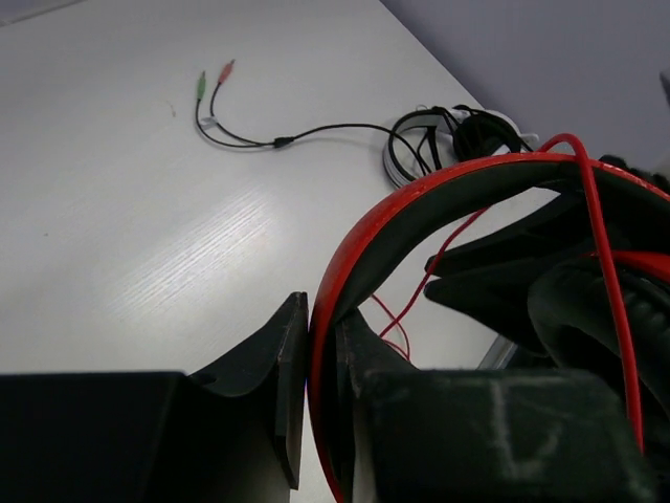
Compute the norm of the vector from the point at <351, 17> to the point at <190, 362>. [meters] I'd say 0.604 meters.
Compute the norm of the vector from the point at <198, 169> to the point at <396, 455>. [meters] I'd say 0.511 meters.
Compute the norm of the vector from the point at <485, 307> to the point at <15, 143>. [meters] I'd say 0.494 meters.
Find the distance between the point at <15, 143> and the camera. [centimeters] It's about 43.2 centimeters away.
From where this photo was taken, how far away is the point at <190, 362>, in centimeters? Maybe 42.0 centimeters.
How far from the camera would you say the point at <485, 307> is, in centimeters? Around 24.3 centimeters.
